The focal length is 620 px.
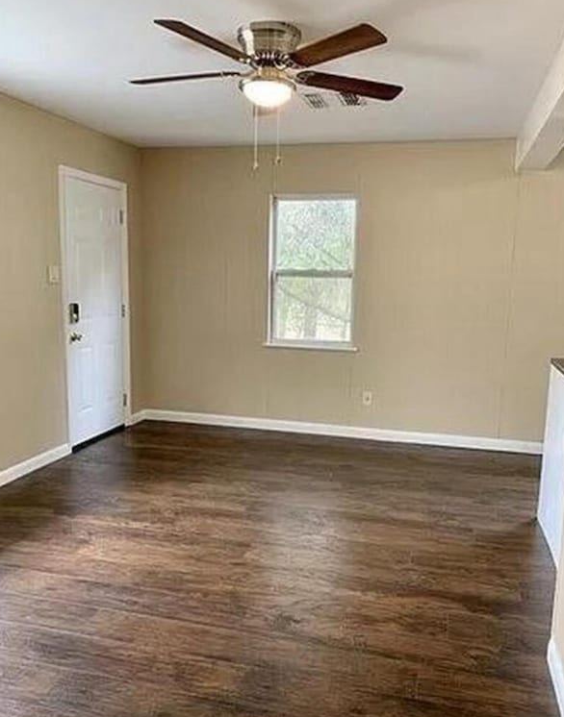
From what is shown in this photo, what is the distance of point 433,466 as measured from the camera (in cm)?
453

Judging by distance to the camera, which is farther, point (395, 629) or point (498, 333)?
point (498, 333)

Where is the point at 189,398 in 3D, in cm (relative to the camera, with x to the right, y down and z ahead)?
(-86, 37, 568)

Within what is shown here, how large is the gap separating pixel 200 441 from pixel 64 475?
1.22 m

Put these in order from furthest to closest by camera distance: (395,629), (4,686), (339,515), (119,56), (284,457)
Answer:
1. (284,457)
2. (339,515)
3. (119,56)
4. (395,629)
5. (4,686)

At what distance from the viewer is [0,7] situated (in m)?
2.34

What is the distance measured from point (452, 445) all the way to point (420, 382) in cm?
58

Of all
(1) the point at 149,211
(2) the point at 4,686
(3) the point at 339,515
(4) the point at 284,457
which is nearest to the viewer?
(2) the point at 4,686

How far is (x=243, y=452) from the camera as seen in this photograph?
4829 mm

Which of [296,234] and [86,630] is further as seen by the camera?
[296,234]

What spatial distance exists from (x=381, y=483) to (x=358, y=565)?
4.03ft

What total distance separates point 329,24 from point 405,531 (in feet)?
8.18

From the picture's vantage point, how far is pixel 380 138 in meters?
4.79

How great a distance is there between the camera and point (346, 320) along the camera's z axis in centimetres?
522

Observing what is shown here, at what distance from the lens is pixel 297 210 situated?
5243 mm

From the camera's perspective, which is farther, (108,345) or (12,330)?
(108,345)

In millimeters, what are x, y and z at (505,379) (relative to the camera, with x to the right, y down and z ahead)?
(1766, 164, 4887)

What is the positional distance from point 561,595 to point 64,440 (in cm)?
358

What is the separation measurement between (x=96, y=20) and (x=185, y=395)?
363 cm

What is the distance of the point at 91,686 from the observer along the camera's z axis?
206 centimetres

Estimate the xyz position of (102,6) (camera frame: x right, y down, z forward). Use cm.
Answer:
(-50, -98, 173)

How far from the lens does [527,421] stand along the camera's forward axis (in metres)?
4.89

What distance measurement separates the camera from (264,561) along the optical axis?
9.78ft
